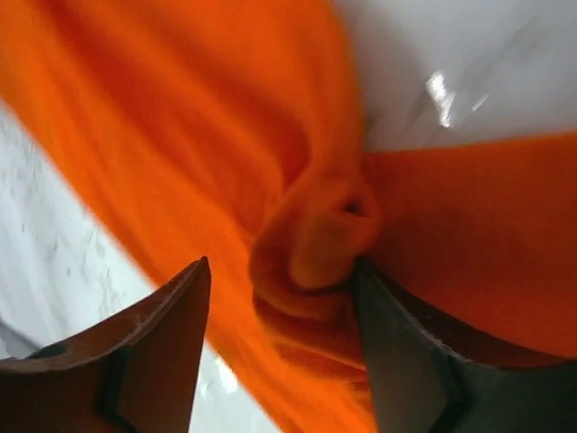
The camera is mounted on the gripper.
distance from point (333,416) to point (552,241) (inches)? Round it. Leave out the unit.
5
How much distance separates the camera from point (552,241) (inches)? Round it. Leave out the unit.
4
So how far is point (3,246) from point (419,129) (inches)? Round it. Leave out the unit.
22
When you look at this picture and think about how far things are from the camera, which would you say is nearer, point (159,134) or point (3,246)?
point (159,134)
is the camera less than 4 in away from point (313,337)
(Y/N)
N
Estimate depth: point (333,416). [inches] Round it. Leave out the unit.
7
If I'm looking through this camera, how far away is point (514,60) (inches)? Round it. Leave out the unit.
4
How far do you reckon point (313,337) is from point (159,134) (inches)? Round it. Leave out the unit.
5
